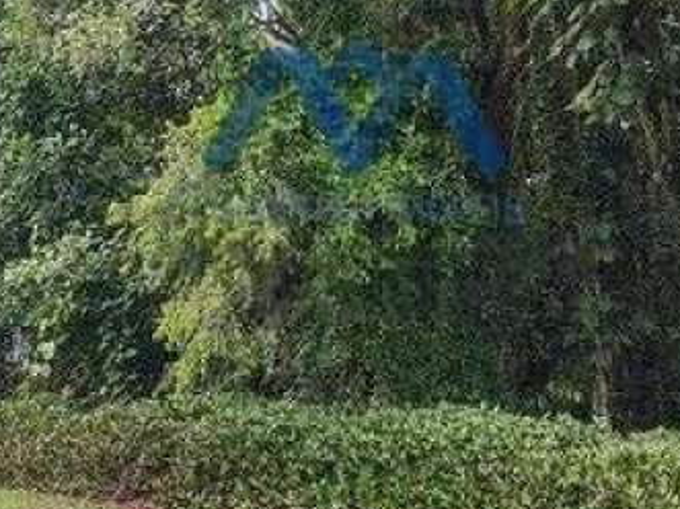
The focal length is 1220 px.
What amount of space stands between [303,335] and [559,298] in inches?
74.4

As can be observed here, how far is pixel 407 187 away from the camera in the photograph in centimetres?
809

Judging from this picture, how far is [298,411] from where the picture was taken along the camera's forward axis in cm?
816

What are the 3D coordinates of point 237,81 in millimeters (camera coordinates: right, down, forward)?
(-763, -1290, 9037)

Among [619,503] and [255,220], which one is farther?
[255,220]

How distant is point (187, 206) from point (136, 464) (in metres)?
1.80

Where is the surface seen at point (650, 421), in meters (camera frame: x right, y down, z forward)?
(2.32, 1.25, 9.21)

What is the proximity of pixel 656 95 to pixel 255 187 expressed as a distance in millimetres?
2641

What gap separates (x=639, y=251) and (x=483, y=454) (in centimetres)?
258

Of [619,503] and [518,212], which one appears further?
[518,212]

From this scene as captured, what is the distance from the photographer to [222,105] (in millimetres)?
8668

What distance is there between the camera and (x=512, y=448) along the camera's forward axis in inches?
273

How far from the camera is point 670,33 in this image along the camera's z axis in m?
7.12

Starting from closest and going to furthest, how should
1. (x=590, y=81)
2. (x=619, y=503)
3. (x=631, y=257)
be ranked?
(x=619, y=503)
(x=590, y=81)
(x=631, y=257)

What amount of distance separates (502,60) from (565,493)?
3.50 meters

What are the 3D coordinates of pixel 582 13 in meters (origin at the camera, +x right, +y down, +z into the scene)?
(1.39, -1.39, 6.95)

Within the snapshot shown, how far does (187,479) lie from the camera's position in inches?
321

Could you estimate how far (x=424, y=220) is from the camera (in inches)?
326

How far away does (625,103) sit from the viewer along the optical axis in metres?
6.95

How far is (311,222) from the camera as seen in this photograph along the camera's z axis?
8.18m

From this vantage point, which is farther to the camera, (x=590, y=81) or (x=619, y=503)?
(x=590, y=81)

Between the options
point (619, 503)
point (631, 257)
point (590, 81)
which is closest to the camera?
point (619, 503)

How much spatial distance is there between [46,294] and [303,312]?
2.82m
